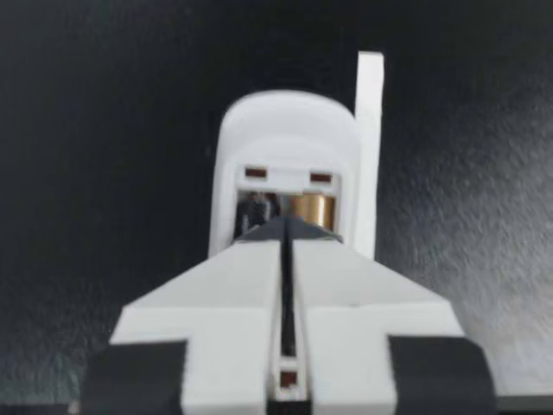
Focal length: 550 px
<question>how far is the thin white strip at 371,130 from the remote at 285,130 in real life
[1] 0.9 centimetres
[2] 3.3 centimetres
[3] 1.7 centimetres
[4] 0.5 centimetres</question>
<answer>[2]</answer>
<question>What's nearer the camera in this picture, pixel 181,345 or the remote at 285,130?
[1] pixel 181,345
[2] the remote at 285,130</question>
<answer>[1]</answer>
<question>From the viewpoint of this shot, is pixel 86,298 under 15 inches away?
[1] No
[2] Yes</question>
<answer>[2]</answer>
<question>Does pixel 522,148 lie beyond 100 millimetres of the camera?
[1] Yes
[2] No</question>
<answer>[1]</answer>
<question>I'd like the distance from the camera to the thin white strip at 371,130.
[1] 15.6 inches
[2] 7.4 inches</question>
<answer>[2]</answer>
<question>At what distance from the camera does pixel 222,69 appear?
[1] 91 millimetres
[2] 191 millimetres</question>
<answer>[2]</answer>
